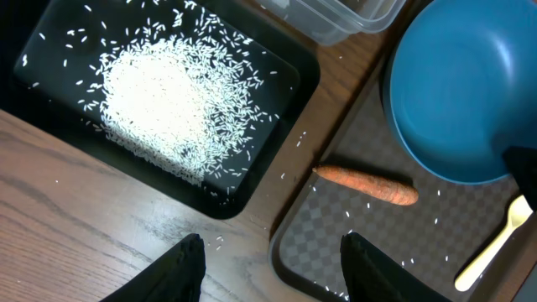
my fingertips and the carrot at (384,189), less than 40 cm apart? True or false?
True
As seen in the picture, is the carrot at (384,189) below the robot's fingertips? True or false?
False.
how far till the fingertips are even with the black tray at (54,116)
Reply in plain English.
Only counting the approach direction, the black tray at (54,116) is forward of the fingertip plane by 0.184 m.
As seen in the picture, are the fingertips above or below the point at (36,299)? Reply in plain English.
The fingertips appear above the point at (36,299) in the picture.
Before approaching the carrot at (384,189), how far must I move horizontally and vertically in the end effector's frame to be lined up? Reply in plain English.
The sideways and vertical offset from the gripper's axis to the carrot at (384,189) is 0.126 m to the right and 0.097 m down.
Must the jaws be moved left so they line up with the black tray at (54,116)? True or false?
True
